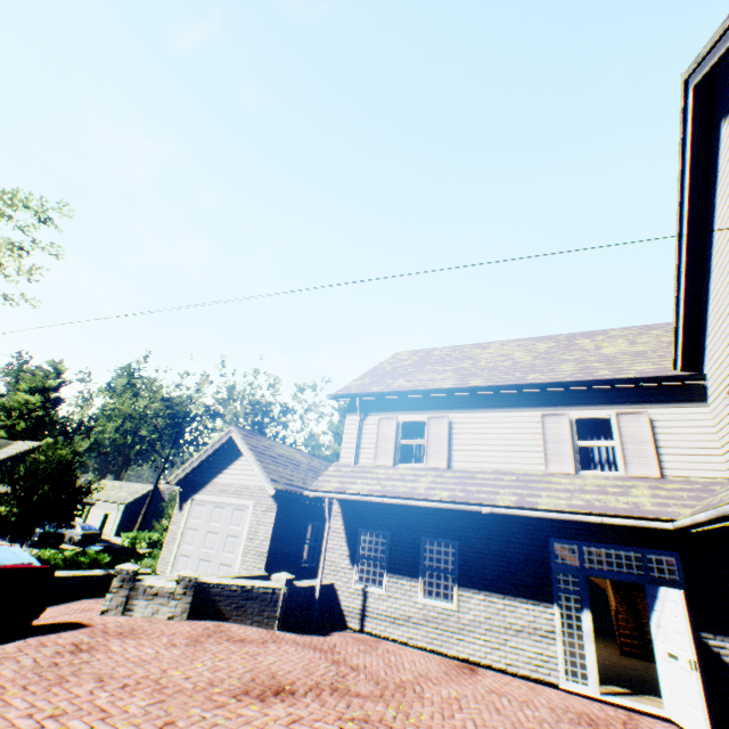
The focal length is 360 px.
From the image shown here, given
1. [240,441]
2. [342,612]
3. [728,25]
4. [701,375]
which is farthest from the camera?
[240,441]

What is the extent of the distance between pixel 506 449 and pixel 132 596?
387 inches

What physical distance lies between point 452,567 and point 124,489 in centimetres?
4764

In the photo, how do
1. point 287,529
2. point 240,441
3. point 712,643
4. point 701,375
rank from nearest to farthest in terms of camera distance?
1. point 712,643
2. point 701,375
3. point 287,529
4. point 240,441

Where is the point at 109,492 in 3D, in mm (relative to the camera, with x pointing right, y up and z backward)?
(-30819, -15513, -44125)

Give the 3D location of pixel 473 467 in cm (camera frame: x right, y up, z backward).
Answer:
(315, -298, -1054)

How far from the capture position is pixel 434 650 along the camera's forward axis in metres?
9.44

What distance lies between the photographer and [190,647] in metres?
6.56

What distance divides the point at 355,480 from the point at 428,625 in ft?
13.5

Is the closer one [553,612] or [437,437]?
[553,612]

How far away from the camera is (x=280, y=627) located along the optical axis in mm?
8781

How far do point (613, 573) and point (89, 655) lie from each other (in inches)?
404

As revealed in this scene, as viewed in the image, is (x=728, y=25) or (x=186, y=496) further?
(x=186, y=496)

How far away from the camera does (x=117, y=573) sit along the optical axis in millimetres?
8141

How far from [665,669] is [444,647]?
4475 millimetres

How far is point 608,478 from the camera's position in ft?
29.1

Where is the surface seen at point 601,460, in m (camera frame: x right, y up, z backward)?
(6.26, -2.54, -9.61)

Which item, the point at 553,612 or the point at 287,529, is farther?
the point at 287,529

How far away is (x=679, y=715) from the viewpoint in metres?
6.67

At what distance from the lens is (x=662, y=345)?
1163cm

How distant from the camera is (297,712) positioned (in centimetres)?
495

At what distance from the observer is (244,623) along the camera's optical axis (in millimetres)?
8523

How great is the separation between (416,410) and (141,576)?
8.57 metres
